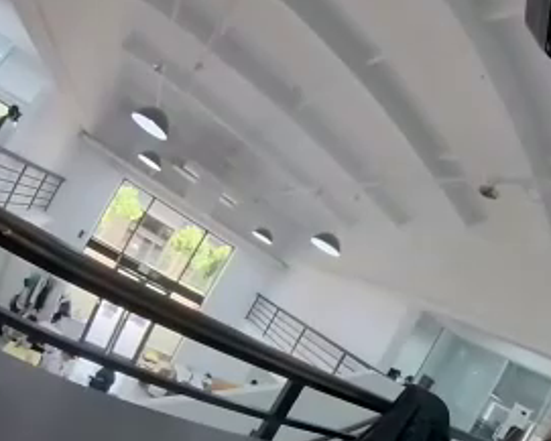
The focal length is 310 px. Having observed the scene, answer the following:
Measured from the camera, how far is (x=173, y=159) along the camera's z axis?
6629mm

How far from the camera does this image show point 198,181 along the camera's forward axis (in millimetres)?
6686

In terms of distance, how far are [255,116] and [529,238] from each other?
14.259ft

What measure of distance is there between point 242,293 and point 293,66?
15.538ft

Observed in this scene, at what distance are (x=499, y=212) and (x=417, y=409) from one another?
3525 mm

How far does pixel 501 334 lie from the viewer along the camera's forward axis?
9.144 feet

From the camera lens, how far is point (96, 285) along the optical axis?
0.737m

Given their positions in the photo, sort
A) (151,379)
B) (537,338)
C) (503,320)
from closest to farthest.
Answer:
1. (151,379)
2. (537,338)
3. (503,320)

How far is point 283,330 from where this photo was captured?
5887 millimetres

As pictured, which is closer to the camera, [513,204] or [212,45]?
[513,204]

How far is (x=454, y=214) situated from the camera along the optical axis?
405.8 centimetres

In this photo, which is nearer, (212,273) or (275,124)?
(275,124)

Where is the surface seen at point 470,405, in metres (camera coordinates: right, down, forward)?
(2.978, 2.714, 3.485)

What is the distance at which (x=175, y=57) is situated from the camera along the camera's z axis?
4.608m

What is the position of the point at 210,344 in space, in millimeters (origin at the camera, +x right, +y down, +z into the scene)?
(-198, 347, 845)

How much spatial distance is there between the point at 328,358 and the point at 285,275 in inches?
101.40

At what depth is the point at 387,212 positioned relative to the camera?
493.1 cm

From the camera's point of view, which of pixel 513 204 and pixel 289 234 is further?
pixel 289 234

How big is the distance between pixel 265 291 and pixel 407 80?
17.298 feet

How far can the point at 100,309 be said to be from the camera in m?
6.537

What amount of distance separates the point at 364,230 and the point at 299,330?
7.674ft

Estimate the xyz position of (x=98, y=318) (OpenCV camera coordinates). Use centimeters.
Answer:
(-409.5, 196.8, 651.6)

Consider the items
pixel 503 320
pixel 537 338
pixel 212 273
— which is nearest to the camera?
pixel 537 338
